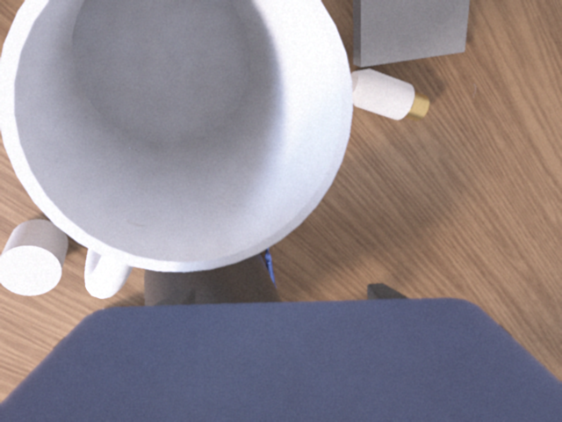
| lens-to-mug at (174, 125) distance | 218 mm |
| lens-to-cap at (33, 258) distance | 203 mm |
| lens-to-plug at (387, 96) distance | 226 mm |
